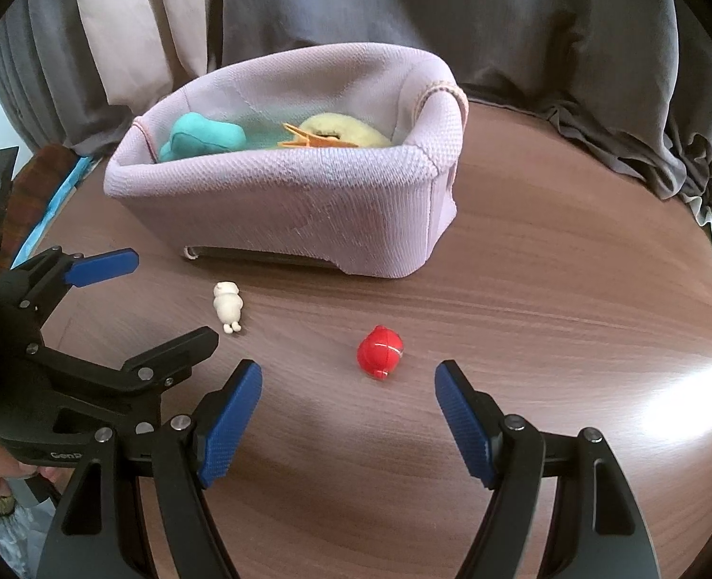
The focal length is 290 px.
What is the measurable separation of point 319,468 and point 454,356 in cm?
9.9

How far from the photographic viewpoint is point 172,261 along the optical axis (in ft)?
0.736

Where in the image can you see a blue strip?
(48, 212)

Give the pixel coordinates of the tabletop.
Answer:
(689,393)

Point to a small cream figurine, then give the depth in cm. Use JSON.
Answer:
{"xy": [227, 303], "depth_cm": 17.7}

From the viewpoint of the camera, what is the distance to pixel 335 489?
5.08 inches

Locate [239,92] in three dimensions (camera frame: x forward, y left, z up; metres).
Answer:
(0.191, 0.098, 0.166)

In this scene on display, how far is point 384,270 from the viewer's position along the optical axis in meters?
0.175

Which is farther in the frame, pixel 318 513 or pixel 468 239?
pixel 468 239

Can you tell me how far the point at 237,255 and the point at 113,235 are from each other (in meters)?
0.221

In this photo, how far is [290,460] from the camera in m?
0.139

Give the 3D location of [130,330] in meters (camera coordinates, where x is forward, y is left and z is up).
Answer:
(0.191, 0.190, -0.036)

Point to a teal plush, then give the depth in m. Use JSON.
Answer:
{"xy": [200, 136], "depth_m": 0.160}

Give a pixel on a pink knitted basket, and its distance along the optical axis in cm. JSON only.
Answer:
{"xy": [357, 222], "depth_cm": 13.4}

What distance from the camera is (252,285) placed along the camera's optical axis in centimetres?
20.0

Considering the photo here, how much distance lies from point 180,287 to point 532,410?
0.875 ft

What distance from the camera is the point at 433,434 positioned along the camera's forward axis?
140 millimetres

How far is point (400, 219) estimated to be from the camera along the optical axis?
0.423 ft

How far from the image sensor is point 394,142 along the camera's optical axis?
182 mm

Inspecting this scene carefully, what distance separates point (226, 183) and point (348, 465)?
0.496 ft

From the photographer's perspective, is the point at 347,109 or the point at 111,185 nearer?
the point at 111,185

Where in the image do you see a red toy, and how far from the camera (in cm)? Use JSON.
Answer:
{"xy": [379, 352], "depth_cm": 13.7}

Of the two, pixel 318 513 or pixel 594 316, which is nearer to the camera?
pixel 318 513
